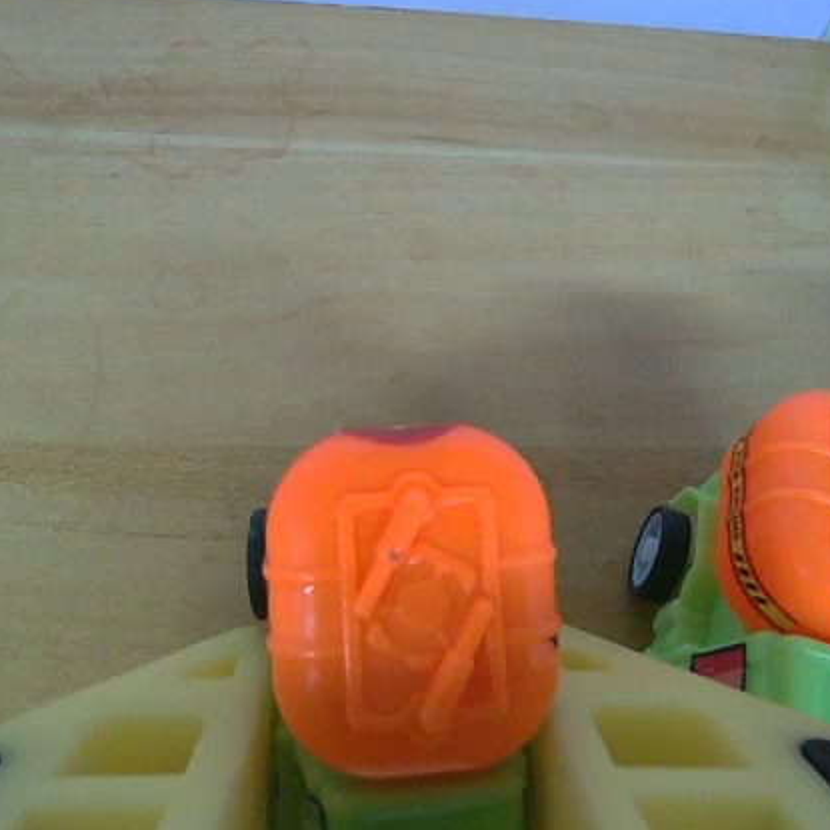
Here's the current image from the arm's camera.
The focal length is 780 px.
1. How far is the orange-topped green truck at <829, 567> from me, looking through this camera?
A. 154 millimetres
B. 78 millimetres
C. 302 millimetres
B
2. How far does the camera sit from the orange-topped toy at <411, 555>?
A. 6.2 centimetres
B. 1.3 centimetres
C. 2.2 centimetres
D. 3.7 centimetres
A
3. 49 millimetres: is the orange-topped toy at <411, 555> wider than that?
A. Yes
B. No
B
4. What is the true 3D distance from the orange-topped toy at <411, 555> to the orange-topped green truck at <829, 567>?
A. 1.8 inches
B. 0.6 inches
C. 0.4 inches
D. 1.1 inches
A
